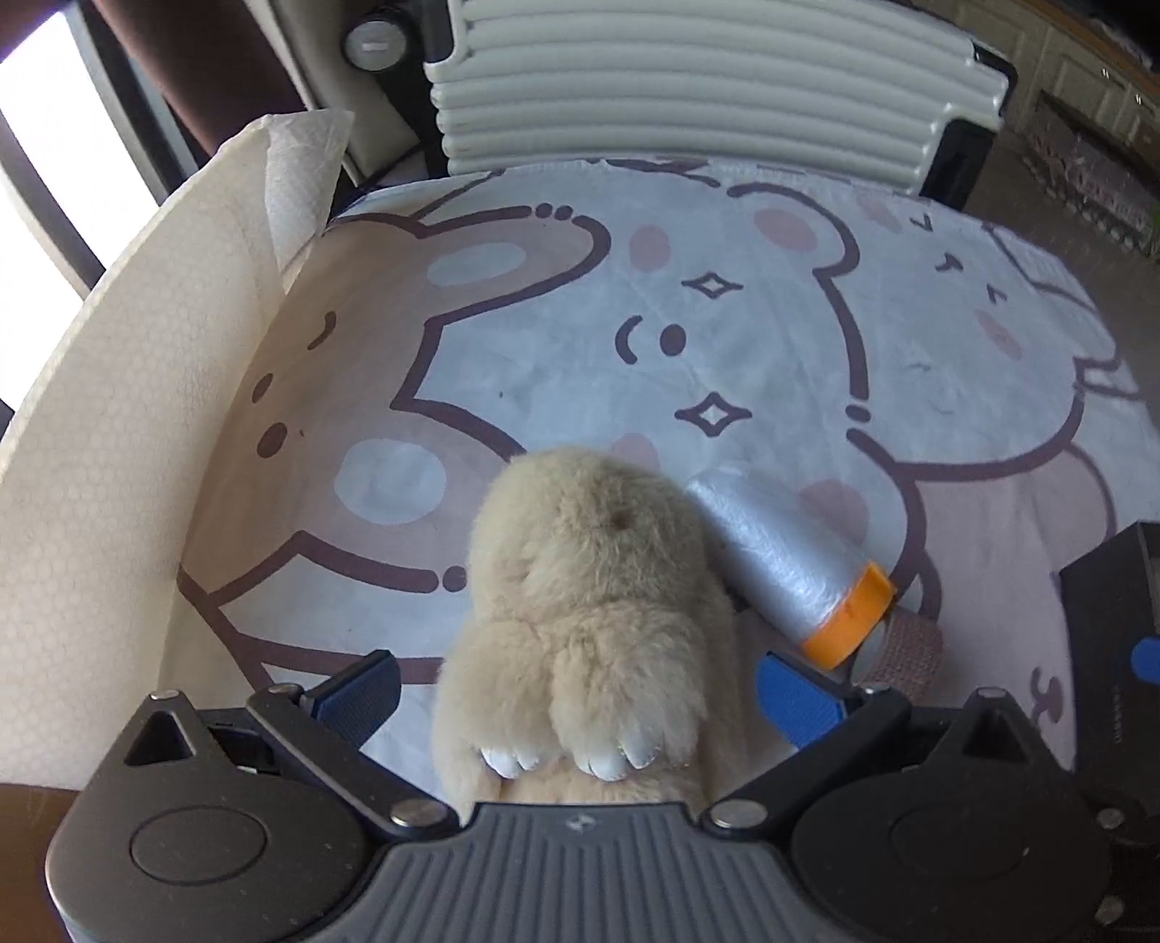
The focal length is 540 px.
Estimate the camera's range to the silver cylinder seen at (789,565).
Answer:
19.1 cm
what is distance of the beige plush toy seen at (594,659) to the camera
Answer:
14.7 cm
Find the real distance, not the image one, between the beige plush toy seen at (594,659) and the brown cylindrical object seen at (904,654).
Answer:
11.8 cm
